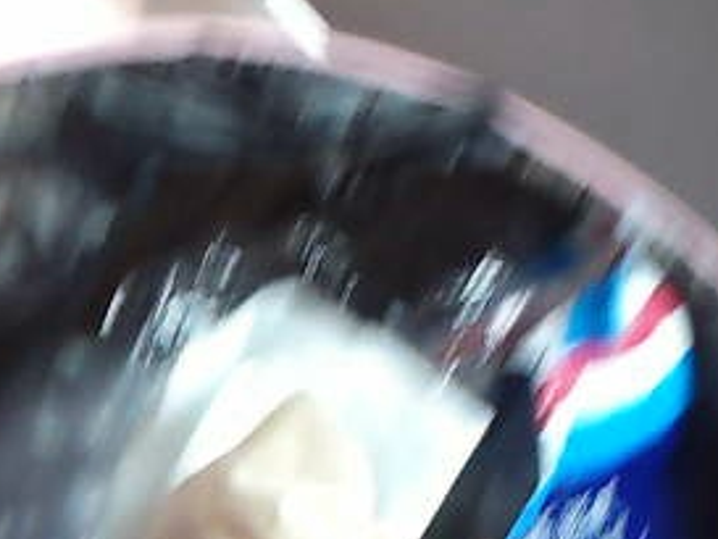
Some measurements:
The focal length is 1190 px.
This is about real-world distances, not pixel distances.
Distance (the point at (522, 69), the point at (564, 80)) = 0.026 metres.
range to the point at (522, 69) = 0.579 metres.
true distance the point at (230, 414) to the point at (437, 514) = 0.036 metres.
measured depth of the point at (437, 514) = 0.193 metres.
camera proximity the point at (564, 80) vs the point at (472, 319) = The point at (472, 319).
